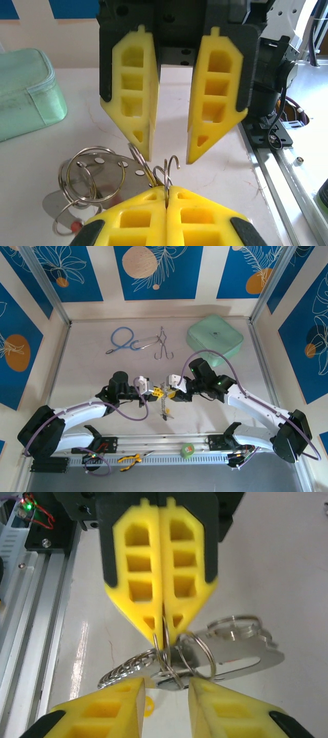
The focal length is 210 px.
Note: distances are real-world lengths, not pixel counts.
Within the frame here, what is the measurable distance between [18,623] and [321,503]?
57.2 cm

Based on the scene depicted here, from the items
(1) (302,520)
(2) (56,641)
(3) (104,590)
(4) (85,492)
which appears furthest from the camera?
(1) (302,520)

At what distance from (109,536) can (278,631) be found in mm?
273

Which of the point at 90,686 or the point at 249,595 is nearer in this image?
the point at 90,686

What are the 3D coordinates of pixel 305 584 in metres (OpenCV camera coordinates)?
(0.218, -0.047, 0.325)

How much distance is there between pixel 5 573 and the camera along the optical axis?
0.313 meters

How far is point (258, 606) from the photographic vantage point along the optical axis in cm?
30.5

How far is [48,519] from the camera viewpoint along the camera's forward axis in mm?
342

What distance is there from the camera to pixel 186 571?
94mm

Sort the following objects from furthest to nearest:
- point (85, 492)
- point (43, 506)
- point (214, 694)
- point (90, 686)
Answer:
point (43, 506)
point (90, 686)
point (85, 492)
point (214, 694)

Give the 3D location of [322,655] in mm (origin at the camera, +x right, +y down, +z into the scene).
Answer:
(208, 54, 276)

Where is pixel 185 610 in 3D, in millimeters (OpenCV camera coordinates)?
(10, -2, 95)

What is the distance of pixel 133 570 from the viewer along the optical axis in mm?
98

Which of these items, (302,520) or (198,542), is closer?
(198,542)

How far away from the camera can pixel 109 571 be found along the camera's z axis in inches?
3.58

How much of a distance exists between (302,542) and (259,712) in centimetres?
40.0

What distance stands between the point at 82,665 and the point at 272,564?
12.66 inches

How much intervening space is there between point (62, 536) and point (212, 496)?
1.031 feet

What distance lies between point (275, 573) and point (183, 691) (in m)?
0.234

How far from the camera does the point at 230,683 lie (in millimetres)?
256

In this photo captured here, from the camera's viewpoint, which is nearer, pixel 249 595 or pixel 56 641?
pixel 56 641

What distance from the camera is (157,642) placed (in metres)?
0.096

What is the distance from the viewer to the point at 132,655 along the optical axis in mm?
266
